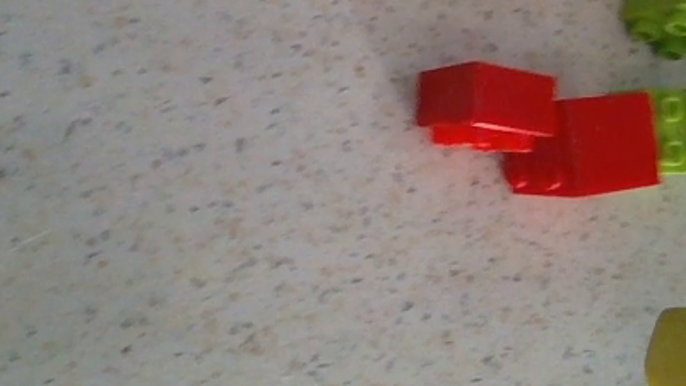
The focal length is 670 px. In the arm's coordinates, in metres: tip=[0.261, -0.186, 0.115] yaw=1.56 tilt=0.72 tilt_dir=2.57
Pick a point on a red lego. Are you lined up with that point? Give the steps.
Red lego: at (601, 152)
Spot straight below the gripper: (161, 258)
Error right in the image ≈ 0.133 m
Error up in the image ≈ 0.031 m
Image right, in the arm's axes = (cos(yaw), sin(yaw)) = (cos(1.56), sin(1.56)) = (0.011, 1.000)
Image up, in the arm's axes = (-sin(yaw), cos(yaw)) = (-1.000, 0.011)
Move = error right * image right + error up * image up = 0.133 * (0.011, 1.000) + 0.031 * (-1.000, 0.011) = (-0.030, 0.133) m
New position = tip + move = (0.261, -0.186) + (-0.030, 0.133) = (0.231, -0.053) m
Distance to move = sqrt((-0.030)^2 + 0.133^2) = 0.136 m
Lined up (within 0.02 m)? 0.136 >= 0.02, so no
